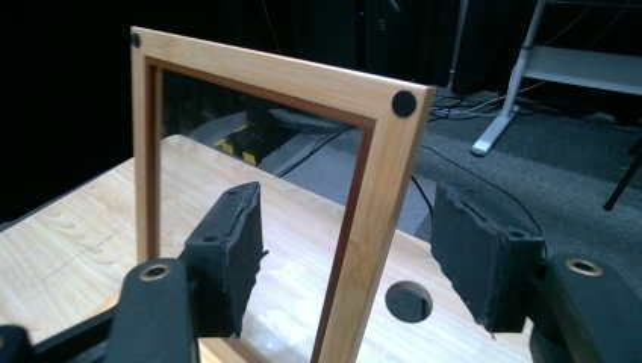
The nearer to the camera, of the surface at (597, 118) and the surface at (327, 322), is the surface at (327, 322).
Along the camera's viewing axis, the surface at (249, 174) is 21 centimeters out.
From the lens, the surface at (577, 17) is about 141 centimeters away.
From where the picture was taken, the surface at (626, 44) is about 136 centimeters away.
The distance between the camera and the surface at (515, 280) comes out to 7 centimeters.
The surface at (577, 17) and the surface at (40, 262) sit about 195 centimeters from each other.
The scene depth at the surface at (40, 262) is 44 centimeters.
